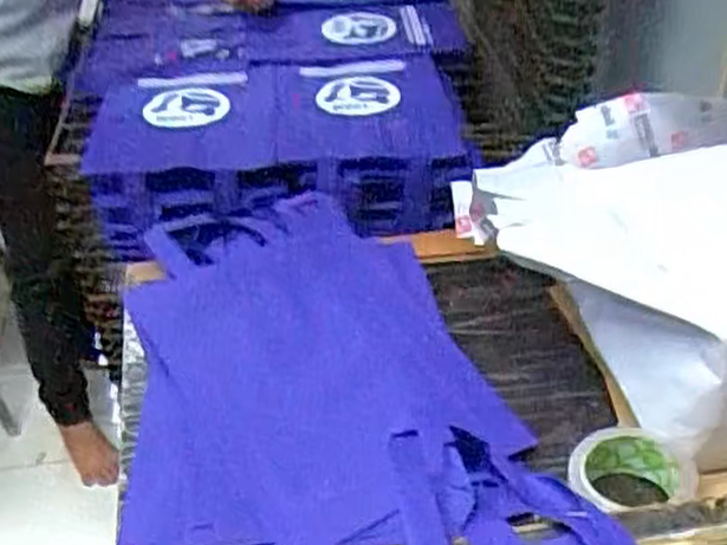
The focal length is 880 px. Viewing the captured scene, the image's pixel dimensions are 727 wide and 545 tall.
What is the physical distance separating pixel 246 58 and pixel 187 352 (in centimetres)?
67.6

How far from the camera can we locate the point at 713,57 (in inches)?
49.03

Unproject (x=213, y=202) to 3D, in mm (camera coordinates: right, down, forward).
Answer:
(-189, -84, 1131)

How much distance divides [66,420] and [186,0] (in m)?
0.850

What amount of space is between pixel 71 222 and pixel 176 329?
386mm

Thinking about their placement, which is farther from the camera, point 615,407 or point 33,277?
point 33,277

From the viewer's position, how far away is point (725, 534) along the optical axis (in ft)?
1.674

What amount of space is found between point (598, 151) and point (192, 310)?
472 millimetres

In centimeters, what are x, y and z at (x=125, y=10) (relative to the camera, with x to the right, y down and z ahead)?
(-41.7, -45.5, 162.6)

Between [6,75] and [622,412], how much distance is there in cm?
114.6

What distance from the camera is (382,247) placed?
94.2 centimetres

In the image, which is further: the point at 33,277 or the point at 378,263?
the point at 33,277

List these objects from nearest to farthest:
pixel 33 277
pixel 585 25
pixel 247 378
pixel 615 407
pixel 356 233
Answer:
1. pixel 615 407
2. pixel 247 378
3. pixel 356 233
4. pixel 585 25
5. pixel 33 277

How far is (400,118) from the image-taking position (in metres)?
1.225

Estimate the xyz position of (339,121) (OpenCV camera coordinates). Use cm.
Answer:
(-3.3, -21.2, 129.3)

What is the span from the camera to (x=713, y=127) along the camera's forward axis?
93.5 centimetres

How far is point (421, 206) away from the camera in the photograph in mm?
1181

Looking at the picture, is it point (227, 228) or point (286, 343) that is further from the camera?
point (227, 228)

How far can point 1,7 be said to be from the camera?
1.438 m

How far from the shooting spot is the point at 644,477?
724 millimetres

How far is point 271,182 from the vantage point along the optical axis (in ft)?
3.820

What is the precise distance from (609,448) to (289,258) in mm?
401

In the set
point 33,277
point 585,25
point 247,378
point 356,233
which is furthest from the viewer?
point 33,277
